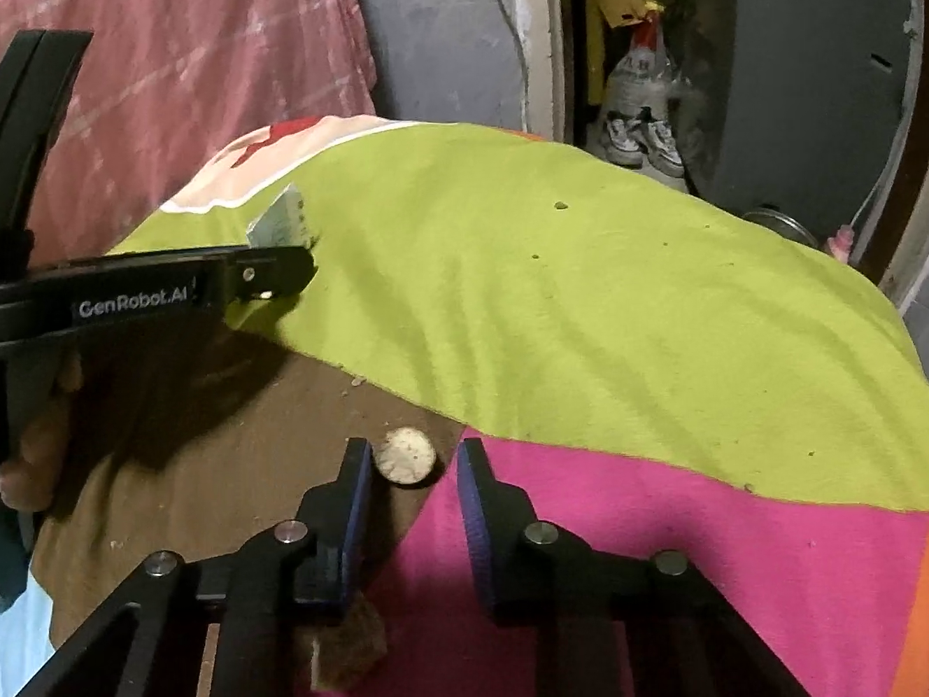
> Wider than 3 cm? I mean the small round beige scrap.
No.
> Depth check: which is nearer the camera, the small round beige scrap or the pink sheet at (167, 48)?
The small round beige scrap.
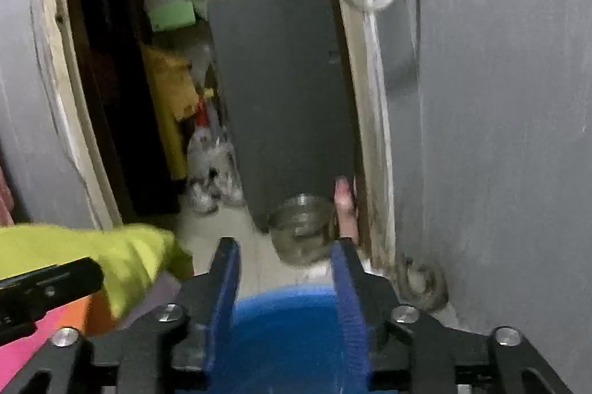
> Wider than 10 cm? I mean the metal pot.
Yes.
> Depth check: which is nearer the camera, the metal pot or the bin?
The bin.
